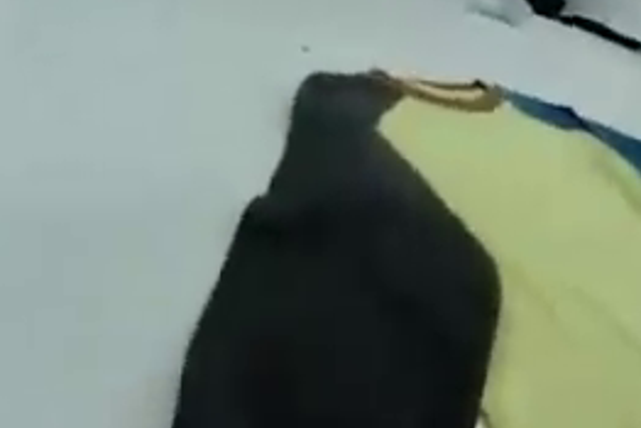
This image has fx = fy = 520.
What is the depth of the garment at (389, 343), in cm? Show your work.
Actual size ≈ 11.2 cm
Edges: (210, 299), (486, 368)
Size in pixels = √((486 - 210)² + (368 - 299)²) = 284 px
Depth = focal length × actual size / size in pixels = 520 × 11.2 / 284 = 20.5 cm
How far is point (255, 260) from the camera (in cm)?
22.0
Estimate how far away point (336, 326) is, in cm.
19.8
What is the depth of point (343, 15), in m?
0.60
